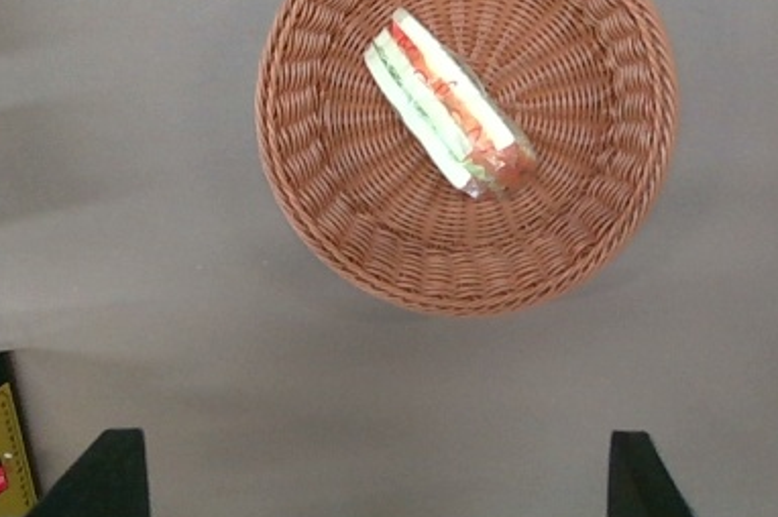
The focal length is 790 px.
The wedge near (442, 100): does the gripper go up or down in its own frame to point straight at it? Shift up.
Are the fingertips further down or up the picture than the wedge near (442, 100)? In the picture, the fingertips appear further down.
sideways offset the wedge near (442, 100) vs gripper Approximately 1.4 cm right.
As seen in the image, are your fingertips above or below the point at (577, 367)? The fingertips appear below the point at (577, 367) in the image.
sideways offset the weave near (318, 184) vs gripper Approximately 7.8 cm left.
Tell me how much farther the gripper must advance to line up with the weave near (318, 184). Still 42.9 cm.
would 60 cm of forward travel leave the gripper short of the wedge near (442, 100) no
